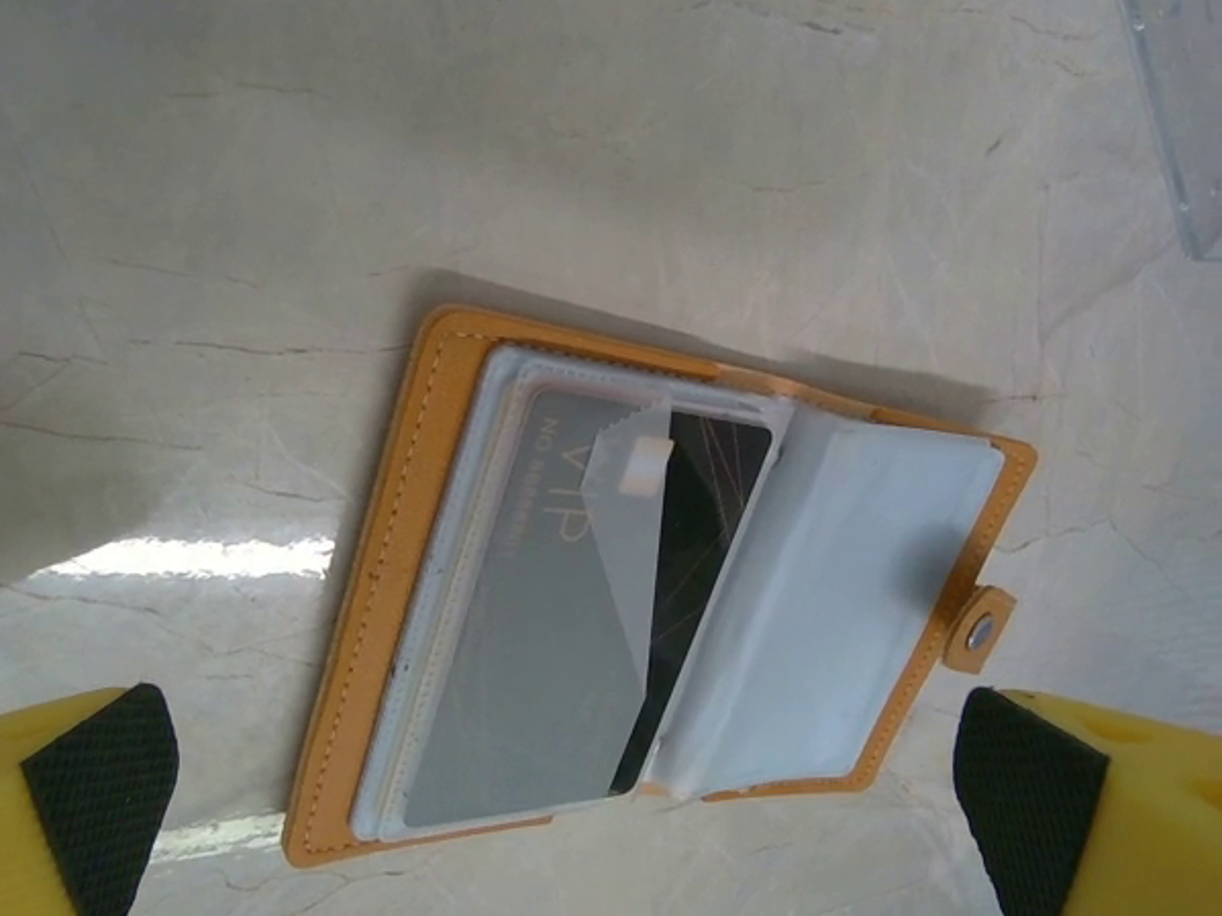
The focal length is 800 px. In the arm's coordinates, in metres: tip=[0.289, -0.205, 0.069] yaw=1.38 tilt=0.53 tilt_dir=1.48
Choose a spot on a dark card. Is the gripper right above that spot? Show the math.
Dark card: pixel (710, 529)
Where the gripper would land: (423, 557)
Error right in the picture ≈ 0.057 m
Error up in the picture ≈ -0.009 m (measured parallel to the ground, though from here the point appears above the landing spot)
Picture right, in the arm's axes = (cos(yaw), sin(yaw)) = (cos(1.38), sin(1.38)) = (0.190, 0.982)
Picture up, in the arm's axes = (-sin(yaw), cos(yaw)) = (-0.982, 0.190)
Move = error right · picture right + error up · picture up = 0.057 · (0.190, 0.982) + (-0.009) · (-0.982, 0.190) = (0.020, 0.054) m
Target = tip + move = (0.289, -0.205) + (0.020, 0.054) = (0.309, -0.151) m
Length of the move = √(0.020² + 0.054²) = 0.058 m
Lined up (within 0.02 m)? 0.058 ≥ 0.02, so no
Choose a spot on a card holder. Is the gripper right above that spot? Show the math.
Card holder: pixel (406, 549)
Where the gripper would land: (423, 557)
Error right in the picture ≈ -0.001 m
Error up in the picture ≈ 0.001 m
Picture right, in the arm's axes = (cos(yaw), sin(yaw)) = (cos(1.38), sin(1.38)) = (0.190, 0.982)
Picture up, in the arm's axes = (-sin(yaw), cos(yaw)) = (-0.982, 0.190)
Move = error right · picture right + error up · picture up = -0.001 · (0.190, 0.982) + 0.001 · (-0.982, 0.190) = (-0.001, -0.001) m
Target = tip + move = (0.289, -0.205) + (-0.001, -0.001) = (0.288, -0.206) m
Length of the move = √((-0.001)² + (-0.001)²) = 0.001 m
Lined up (within 0.02 m)? 0.001 < 0.02, so yes
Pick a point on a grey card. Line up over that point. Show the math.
Grey card: pixel (529, 651)
Where the gripper would land: (423, 557)
Error right in the picture ≈ 0.018 m
Error up in the picture ≈ -0.024 m
Picture right, in the arm's axes = (cos(yaw), sin(yaw)) = (cos(1.38), sin(1.38)) = (0.190, 0.982)
Picture up, in the arm's axes = (-sin(yaw), cos(yaw)) = (-0.982, 0.190)
Move = error right · picture right + error up · picture up = 0.018 · (0.190, 0.982) + (-0.024) · (-0.982, 0.190) = (0.027, 0.013) m
Target = tip + move = (0.289, -0.205) + (0.027, 0.013) = (0.316, -0.192) m
Length of the move = √(0.027² + 0.013²) = 0.030 m
Lined up before the move (within 0.02 m)? 0.030 ≥ 0.02, so no
